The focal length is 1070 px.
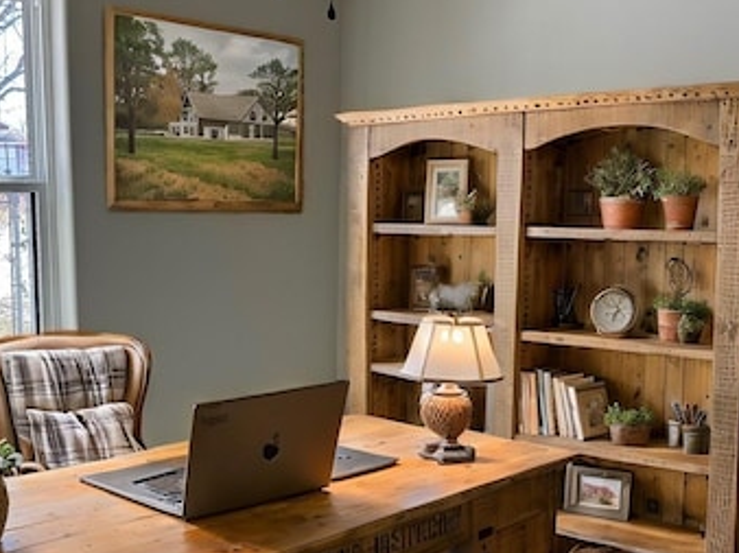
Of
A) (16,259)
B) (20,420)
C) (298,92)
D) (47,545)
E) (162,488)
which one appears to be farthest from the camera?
(298,92)

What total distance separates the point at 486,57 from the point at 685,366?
148cm

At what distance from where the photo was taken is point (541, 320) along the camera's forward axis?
4021mm

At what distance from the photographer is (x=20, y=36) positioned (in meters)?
3.85

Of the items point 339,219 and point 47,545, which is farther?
point 339,219

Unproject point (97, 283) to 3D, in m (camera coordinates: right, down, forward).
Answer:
(-1.01, 0.03, 3.99)

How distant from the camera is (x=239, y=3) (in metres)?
4.44

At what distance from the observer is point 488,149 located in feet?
13.1

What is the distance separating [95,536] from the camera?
2227 mm

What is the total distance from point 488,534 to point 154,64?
2283 mm

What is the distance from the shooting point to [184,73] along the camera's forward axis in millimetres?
4246

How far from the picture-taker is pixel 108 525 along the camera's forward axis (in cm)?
230

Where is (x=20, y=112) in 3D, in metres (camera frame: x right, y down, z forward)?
(-1.24, -0.58, 3.87)

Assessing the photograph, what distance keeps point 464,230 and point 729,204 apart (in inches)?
41.7

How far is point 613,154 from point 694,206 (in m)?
0.39

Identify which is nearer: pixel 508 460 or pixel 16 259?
pixel 508 460

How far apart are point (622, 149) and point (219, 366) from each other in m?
1.83

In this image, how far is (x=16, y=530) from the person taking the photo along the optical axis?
2262mm

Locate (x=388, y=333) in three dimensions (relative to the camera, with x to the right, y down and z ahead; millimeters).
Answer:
(77, 238, 4425)

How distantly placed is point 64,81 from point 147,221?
1.97 feet

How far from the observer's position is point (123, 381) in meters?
3.51

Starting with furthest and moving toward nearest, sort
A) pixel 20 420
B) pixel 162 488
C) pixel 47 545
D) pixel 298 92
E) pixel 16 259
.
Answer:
pixel 298 92 → pixel 16 259 → pixel 20 420 → pixel 162 488 → pixel 47 545
